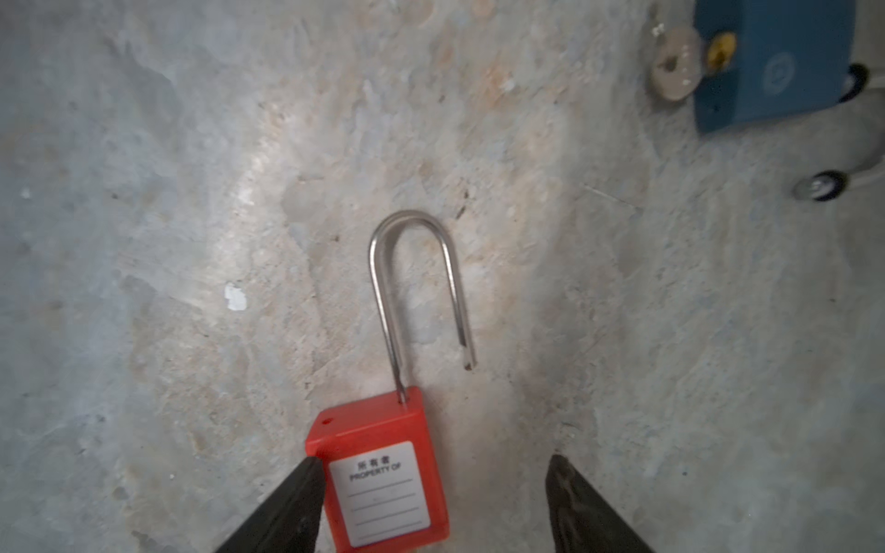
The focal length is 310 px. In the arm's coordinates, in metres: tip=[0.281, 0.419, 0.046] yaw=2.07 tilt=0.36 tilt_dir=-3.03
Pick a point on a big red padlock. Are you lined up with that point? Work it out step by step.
Big red padlock: at (370, 436)
Going straight down, the gripper lands at: (419, 461)
Offset right in the image ≈ -0.016 m
Offset up in the image ≈ 0.009 m
Image right, in the arm's axes = (cos(yaw), sin(yaw)) = (cos(2.07), sin(2.07)) = (-0.479, 0.878)
Image up, in the arm's axes = (-sin(yaw), cos(yaw)) = (-0.878, -0.479)
Move = offset right · image right + offset up · image up = -0.016 · (-0.479, 0.878) + 0.009 · (-0.878, -0.479) = (0.000, -0.018) m
Target = tip + move = (0.281, 0.419) + (0.000, -0.018) = (0.281, 0.401) m
Length of the move = √(0.000² + (-0.018)²) = 0.018 m
Lined up (within 0.02 m)? 0.018 < 0.02, so yes
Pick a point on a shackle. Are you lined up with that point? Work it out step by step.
Shackle: at (404, 217)
Going straight down, the gripper lands at: (419, 461)
Offset right in the image ≈ -0.003 m
Offset up in the image ≈ 0.074 m
Image right, in the arm's axes = (cos(yaw), sin(yaw)) = (cos(2.07), sin(2.07)) = (-0.479, 0.878)
Image up, in the arm's axes = (-sin(yaw), cos(yaw)) = (-0.878, -0.479)
Move = offset right · image right + offset up · image up = -0.003 · (-0.479, 0.878) + 0.074 · (-0.878, -0.479) = (-0.064, -0.038) m
Target = tip + move = (0.281, 0.419) + (-0.064, -0.038) = (0.217, 0.381) m
Length of the move = √((-0.064)² + (-0.038)²) = 0.074 m
Lined up (within 0.02 m)? 0.074 ≥ 0.02, so no
